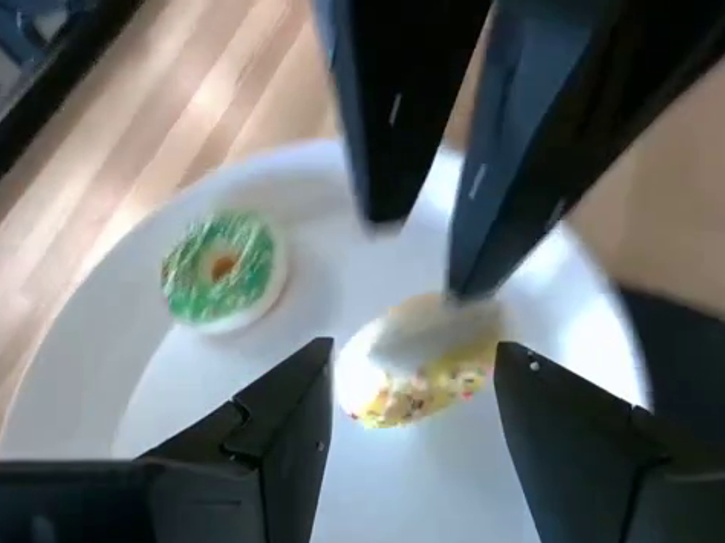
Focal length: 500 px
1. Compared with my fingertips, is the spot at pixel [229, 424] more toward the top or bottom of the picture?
Bottom
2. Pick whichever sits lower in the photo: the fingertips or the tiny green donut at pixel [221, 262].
The fingertips
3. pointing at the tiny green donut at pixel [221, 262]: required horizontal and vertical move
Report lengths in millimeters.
Left: 67 millimetres and up: 1 millimetre
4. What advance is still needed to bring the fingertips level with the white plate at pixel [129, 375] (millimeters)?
Approx. 58 millimetres
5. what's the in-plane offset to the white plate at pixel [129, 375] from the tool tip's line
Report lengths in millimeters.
Left: 101 millimetres and down: 38 millimetres
